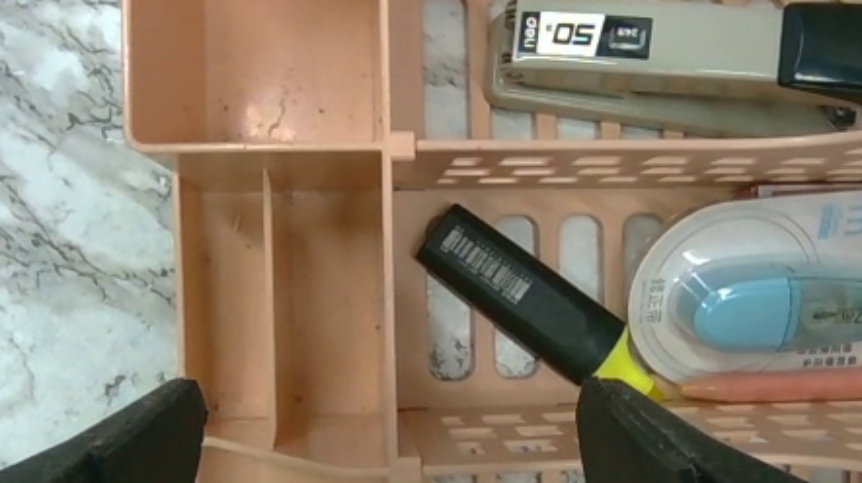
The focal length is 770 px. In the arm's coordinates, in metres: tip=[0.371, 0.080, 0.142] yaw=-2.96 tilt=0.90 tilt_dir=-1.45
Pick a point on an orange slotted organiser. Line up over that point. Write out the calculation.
Orange slotted organiser: pixel (256, 41)
Spot straight below the gripper: (381, 374)
Error right in the picture: about -0.040 m
Error up in the picture: about 0.110 m
Picture right, in the arm's axes = (cos(yaw), sin(yaw)) = (cos(-2.96), sin(-2.96)) = (-0.984, -0.181)
Picture up, in the arm's axes = (-sin(yaw), cos(yaw)) = (0.181, -0.984)
Move = error right * picture right + error up * picture up = -0.040 * (-0.984, -0.181) + 0.110 * (0.181, -0.984) = (0.059, -0.101) m
New position = tip + move = (0.371, 0.080) + (0.059, -0.101) = (0.430, -0.021) m
Distance to move = sqrt(0.059^2 + (-0.101)^2) = 0.117 m
Lined up before moving (within 0.02 m)? 0.117 >= 0.02, so no
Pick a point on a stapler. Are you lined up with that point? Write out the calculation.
Stapler: pixel (734, 51)
Spot straight below the gripper: (381, 374)
Error right in the picture: about 0.109 m
Error up in the picture: about 0.094 m
Picture right, in the arm's axes = (cos(yaw), sin(yaw)) = (cos(-2.96), sin(-2.96)) = (-0.984, -0.181)
Picture up, in the arm's axes = (-sin(yaw), cos(yaw)) = (0.181, -0.984)
Move = error right * picture right + error up * picture up = 0.109 * (-0.984, -0.181) + 0.094 * (0.181, -0.984) = (-0.090, -0.112) m
New position = tip + move = (0.371, 0.080) + (-0.090, -0.112) = (0.281, -0.032) m
Distance to move = sqrt((-0.090)^2 + (-0.112)^2) = 0.144 m
Lined up (within 0.02 m)? 0.144 >= 0.02, so no
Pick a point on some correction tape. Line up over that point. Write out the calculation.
Correction tape: pixel (812, 304)
Spot straight below the gripper: (381, 374)
Error right in the picture: about 0.144 m
Error up in the picture: about 0.017 m
Picture right, in the arm's axes = (cos(yaw), sin(yaw)) = (cos(-2.96), sin(-2.96)) = (-0.984, -0.181)
Picture up, in the arm's axes = (-sin(yaw), cos(yaw)) = (0.181, -0.984)
Move = error right * picture right + error up * picture up = 0.144 * (-0.984, -0.181) + 0.017 * (0.181, -0.984) = (-0.139, -0.043) m
New position = tip + move = (0.371, 0.080) + (-0.139, -0.043) = (0.232, 0.037) m
Distance to move = sqrt((-0.139)^2 + (-0.043)^2) = 0.145 m
Lined up before moving (within 0.02 m)? 0.145 >= 0.02, so no
